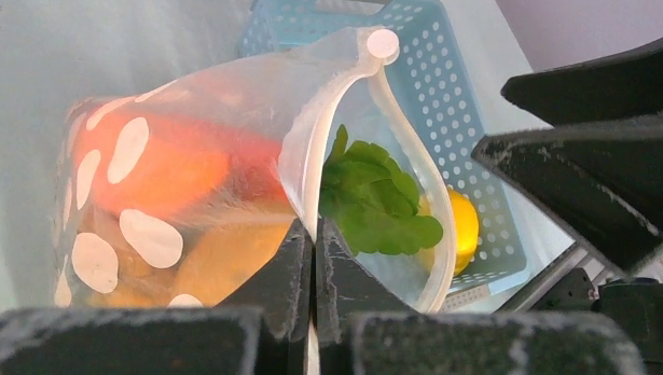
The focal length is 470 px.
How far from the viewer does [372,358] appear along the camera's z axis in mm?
34

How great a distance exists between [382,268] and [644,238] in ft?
0.475

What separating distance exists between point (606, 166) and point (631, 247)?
35 millimetres

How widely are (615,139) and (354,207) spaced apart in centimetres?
15.5

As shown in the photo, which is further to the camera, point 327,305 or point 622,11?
point 622,11

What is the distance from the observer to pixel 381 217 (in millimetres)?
288

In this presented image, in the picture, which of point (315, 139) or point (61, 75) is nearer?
point (315, 139)

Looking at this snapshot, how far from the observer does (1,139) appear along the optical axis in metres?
0.314

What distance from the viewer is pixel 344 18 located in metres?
0.449

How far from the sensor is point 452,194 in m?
0.453

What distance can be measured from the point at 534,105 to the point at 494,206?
0.612ft

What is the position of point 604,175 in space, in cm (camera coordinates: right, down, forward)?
(10.9, -0.5, 18.7)

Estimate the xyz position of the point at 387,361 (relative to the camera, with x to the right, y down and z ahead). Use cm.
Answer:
(0.4, 1.2, 3.3)

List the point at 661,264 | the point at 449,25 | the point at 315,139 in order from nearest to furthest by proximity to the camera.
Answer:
the point at 315,139 < the point at 449,25 < the point at 661,264

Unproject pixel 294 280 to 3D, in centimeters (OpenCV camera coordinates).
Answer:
(-0.7, 1.9, 9.4)

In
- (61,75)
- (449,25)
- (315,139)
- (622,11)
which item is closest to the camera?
(315,139)

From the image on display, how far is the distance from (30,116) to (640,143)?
14.51 inches

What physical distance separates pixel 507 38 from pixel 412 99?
0.846ft

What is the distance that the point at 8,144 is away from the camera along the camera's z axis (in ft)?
1.033

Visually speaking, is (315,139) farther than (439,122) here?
No

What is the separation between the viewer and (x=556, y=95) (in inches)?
10.68

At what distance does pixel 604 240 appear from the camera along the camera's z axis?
19.4cm

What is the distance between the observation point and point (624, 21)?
63.4 centimetres
